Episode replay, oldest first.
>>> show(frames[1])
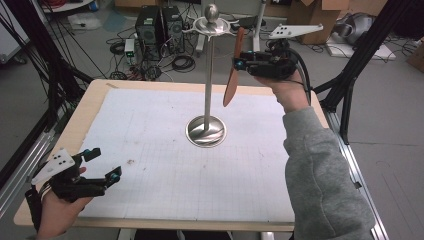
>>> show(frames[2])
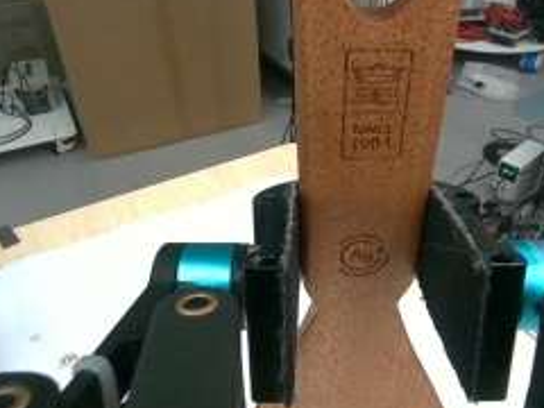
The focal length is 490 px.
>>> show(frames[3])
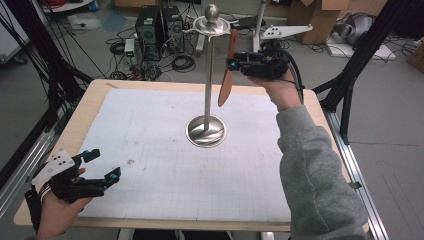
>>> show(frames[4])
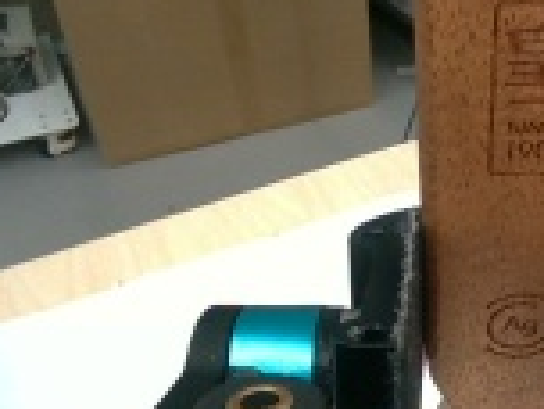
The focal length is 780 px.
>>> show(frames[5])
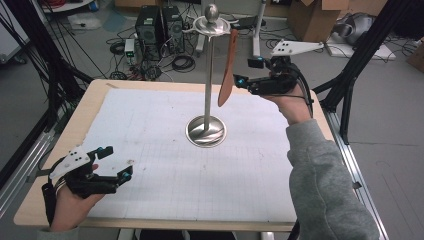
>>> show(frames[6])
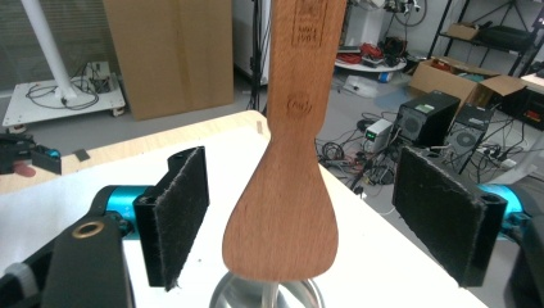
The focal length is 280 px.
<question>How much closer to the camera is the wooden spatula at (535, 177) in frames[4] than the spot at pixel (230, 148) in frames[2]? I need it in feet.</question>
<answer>6.6 ft</answer>
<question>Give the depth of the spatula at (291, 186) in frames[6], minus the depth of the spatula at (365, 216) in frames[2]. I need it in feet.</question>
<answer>0.2 ft</answer>
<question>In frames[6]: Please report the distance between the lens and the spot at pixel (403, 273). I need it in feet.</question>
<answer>1.3 ft</answer>
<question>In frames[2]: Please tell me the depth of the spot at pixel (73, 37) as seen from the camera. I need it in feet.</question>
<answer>6.0 ft</answer>
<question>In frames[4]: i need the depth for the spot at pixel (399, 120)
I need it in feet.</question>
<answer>7.2 ft</answer>
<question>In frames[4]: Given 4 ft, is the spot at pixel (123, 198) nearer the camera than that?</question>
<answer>no</answer>
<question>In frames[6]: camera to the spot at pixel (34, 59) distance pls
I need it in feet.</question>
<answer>7.1 ft</answer>
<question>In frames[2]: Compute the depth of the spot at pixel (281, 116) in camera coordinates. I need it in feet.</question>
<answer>7.6 ft</answer>
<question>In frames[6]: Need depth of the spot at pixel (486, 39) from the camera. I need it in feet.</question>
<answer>7.6 ft</answer>
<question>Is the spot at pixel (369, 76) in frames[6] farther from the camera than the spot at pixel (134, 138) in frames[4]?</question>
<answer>yes</answer>
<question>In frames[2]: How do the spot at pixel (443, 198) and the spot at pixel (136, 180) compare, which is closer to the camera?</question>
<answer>the spot at pixel (443, 198)</answer>
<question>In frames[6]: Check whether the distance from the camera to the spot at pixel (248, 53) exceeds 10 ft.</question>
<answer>no</answer>
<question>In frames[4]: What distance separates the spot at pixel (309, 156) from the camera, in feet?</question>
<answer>6.8 ft</answer>
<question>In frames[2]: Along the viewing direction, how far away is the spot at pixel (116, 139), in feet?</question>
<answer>6.8 ft</answer>
